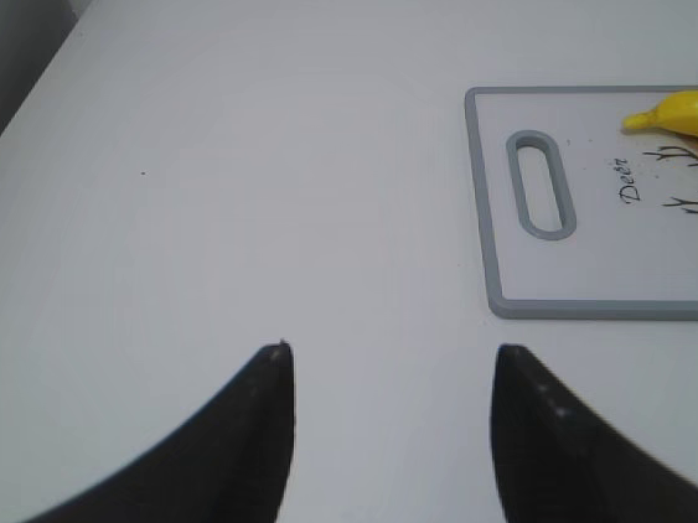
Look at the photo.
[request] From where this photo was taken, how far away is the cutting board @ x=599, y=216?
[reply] ~43.3 cm
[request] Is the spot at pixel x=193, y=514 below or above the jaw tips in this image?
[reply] Below
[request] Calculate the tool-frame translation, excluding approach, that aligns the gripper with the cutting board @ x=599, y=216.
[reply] Right: 15.1 cm, down: 7.0 cm
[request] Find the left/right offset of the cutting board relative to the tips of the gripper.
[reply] Right: 15.1 cm
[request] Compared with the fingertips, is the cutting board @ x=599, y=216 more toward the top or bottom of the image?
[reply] Top
